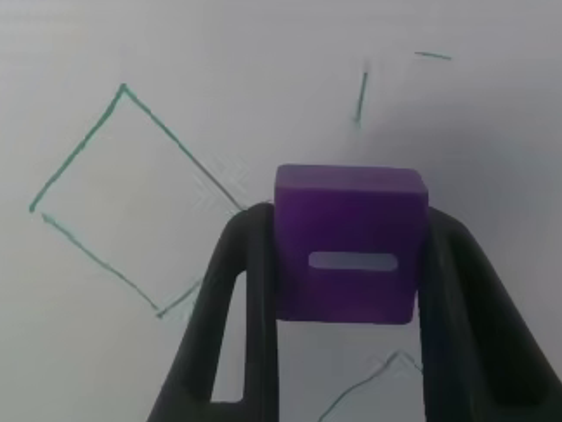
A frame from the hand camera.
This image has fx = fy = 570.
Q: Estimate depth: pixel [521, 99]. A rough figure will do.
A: 14 centimeters.
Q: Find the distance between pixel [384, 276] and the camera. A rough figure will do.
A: 11 centimeters.
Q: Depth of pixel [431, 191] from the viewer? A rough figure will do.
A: 15 centimeters.
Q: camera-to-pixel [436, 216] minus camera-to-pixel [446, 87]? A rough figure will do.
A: -3 centimeters.
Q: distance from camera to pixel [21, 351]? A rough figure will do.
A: 18 centimeters.
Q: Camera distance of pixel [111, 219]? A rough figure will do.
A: 16 centimeters.
